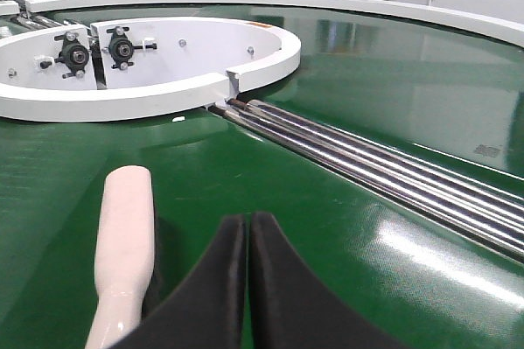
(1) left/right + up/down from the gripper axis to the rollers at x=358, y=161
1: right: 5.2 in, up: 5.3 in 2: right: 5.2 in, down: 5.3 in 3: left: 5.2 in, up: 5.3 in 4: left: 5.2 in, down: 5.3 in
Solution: 2: right: 5.2 in, down: 5.3 in
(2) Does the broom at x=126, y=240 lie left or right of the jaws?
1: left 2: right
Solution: 1: left
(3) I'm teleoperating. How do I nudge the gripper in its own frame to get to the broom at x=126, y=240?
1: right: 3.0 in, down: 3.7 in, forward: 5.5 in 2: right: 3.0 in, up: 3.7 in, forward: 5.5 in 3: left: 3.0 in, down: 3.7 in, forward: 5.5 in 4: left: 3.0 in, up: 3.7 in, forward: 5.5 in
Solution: 3: left: 3.0 in, down: 3.7 in, forward: 5.5 in
